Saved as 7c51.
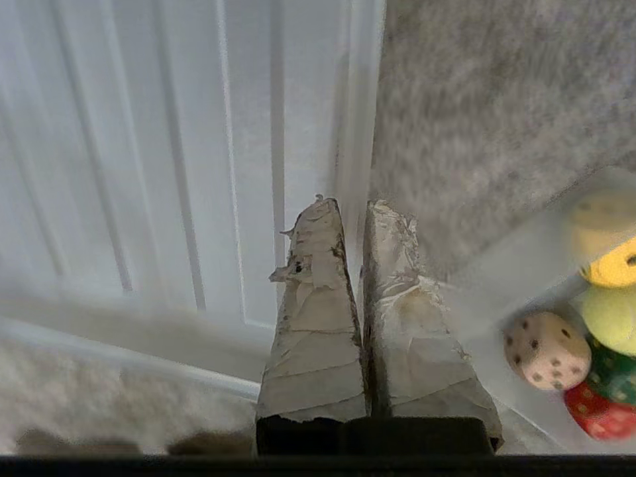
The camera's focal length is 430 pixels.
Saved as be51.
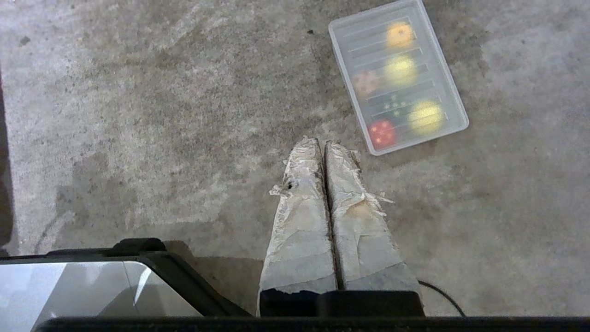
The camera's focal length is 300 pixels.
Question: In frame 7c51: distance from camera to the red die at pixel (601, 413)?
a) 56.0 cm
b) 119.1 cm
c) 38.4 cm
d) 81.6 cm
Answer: c)

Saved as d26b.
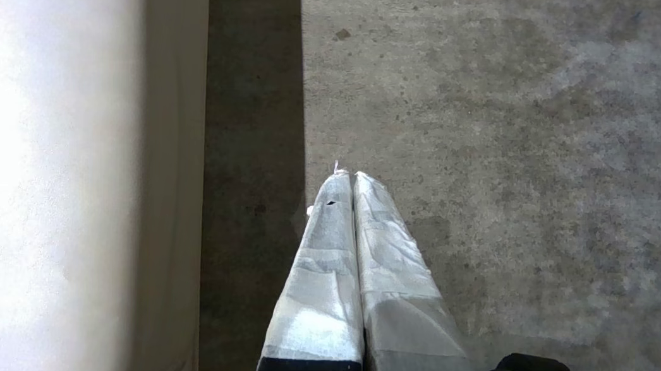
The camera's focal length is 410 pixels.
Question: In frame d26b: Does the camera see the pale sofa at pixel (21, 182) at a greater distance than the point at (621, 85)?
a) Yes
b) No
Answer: b)

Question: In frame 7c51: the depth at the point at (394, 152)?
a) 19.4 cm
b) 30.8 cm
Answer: b)

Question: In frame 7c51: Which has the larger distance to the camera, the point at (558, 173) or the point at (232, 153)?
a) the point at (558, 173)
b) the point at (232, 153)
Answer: a)

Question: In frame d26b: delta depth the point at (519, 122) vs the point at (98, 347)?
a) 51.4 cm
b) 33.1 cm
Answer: a)

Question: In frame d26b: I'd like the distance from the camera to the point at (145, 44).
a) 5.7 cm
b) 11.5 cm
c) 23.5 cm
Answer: c)

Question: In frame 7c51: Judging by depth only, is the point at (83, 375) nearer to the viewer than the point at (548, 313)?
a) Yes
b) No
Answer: b)

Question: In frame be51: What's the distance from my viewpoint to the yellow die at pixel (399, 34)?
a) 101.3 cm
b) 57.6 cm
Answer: b)

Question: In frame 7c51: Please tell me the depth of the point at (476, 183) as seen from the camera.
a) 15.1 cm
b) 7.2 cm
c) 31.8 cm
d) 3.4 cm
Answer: c)

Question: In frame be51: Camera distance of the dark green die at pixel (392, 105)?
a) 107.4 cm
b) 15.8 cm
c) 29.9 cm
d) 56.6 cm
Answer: d)

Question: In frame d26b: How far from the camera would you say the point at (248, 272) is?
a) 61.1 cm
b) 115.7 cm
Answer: a)

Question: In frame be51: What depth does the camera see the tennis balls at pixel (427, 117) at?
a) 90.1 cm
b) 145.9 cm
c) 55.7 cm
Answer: c)

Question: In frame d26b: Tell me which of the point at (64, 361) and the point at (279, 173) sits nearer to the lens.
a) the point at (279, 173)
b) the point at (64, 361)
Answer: b)

